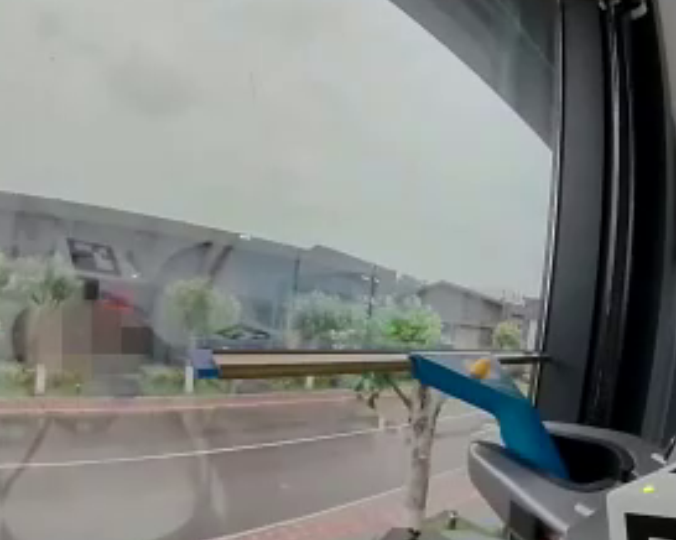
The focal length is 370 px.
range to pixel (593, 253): 33.9 cm
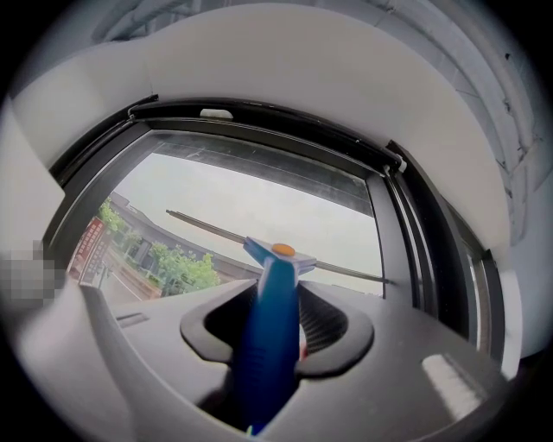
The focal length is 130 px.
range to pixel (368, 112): 24.3 cm
